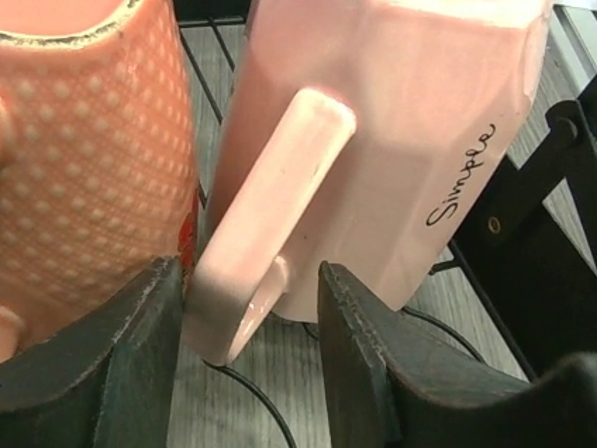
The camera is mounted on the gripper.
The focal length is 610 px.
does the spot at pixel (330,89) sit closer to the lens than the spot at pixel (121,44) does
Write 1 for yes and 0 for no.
0
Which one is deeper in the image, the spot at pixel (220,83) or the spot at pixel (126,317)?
the spot at pixel (220,83)
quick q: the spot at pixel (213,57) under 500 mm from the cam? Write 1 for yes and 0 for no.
1
